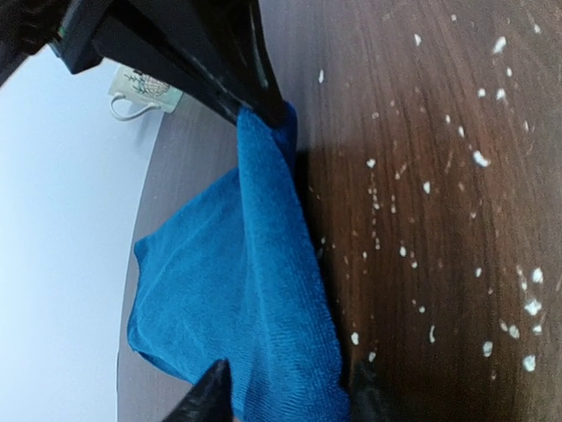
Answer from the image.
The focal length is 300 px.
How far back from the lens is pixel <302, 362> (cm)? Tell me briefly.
Estimated at 9.8 centimeters.
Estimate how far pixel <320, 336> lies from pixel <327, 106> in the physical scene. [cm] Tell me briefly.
Estimated: 11.3 centimeters.
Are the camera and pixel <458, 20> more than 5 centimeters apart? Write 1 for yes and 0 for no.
1
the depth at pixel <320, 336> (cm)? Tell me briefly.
Maybe 10.1 centimeters.
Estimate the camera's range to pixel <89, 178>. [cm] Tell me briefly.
Depth: 52.7 centimeters.
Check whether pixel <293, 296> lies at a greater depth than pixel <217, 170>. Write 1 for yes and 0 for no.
0
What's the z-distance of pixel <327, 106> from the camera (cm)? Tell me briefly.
Close to 15.1 centimeters.
